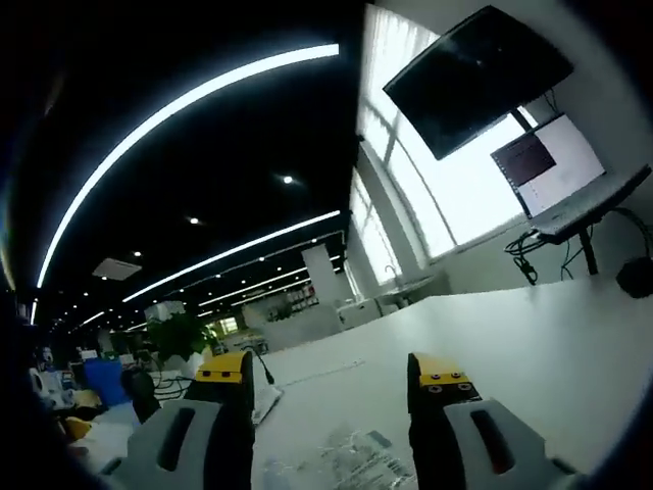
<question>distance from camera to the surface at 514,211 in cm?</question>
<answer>83.7 cm</answer>
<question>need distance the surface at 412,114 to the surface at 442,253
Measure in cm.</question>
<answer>140.4 cm</answer>
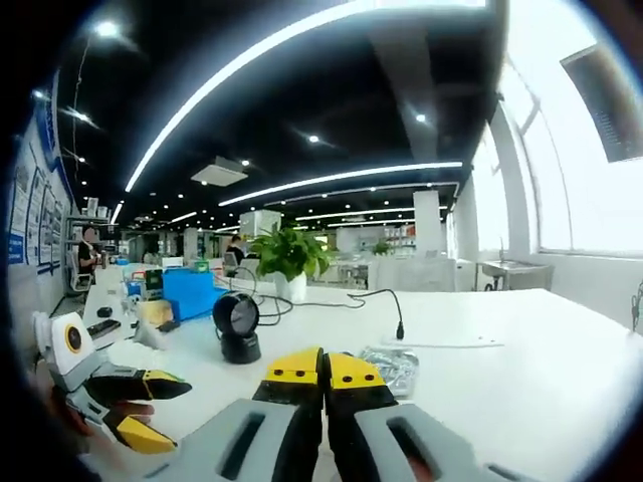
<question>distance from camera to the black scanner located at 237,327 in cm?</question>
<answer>34.0 cm</answer>
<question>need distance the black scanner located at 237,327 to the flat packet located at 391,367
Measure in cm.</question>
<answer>28.6 cm</answer>
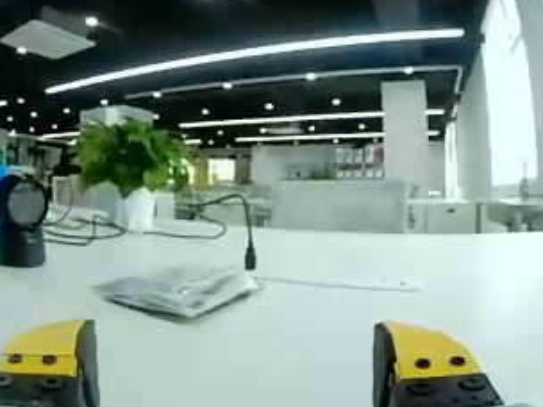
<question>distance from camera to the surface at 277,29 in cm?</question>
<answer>394.9 cm</answer>
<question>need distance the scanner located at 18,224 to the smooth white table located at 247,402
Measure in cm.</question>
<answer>41.9 cm</answer>
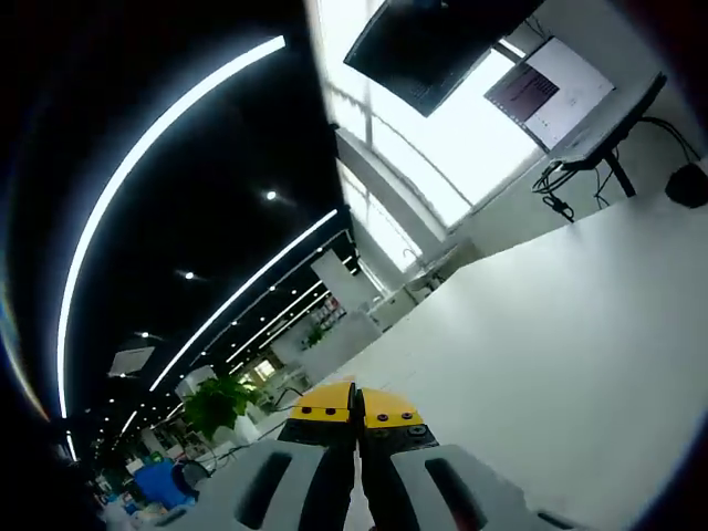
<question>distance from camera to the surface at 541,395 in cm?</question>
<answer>14.3 cm</answer>
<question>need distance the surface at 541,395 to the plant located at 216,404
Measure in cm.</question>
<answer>95.1 cm</answer>
